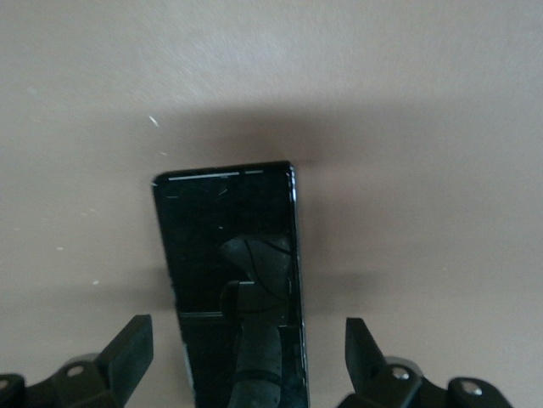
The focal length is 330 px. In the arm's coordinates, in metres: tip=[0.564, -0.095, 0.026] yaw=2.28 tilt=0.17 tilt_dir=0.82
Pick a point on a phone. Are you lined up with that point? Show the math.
Phone: pixel (229, 221)
Spot straight below the gripper: (252, 319)
Error right in the image ~ -0.010 m
Error up in the image ~ 0.053 m
Image right, in the arm's axes = (cos(yaw), sin(yaw)) = (cos(2.28), sin(2.28)) = (-0.651, 0.759)
Image up, in the arm's axes = (-sin(yaw), cos(yaw)) = (-0.759, -0.651)
Move = error right * image right + error up * image up = -0.010 * (-0.651, 0.759) + 0.053 * (-0.759, -0.651) = (-0.034, -0.042) m
Target = tip + move = (0.564, -0.095) + (-0.034, -0.042) = (0.530, -0.137) m
Length of the move = sqrt((-0.034)**2 + (-0.042)**2) = 0.054 m
Lined up (within 0.02 m)? 0.054 >= 0.02, so no
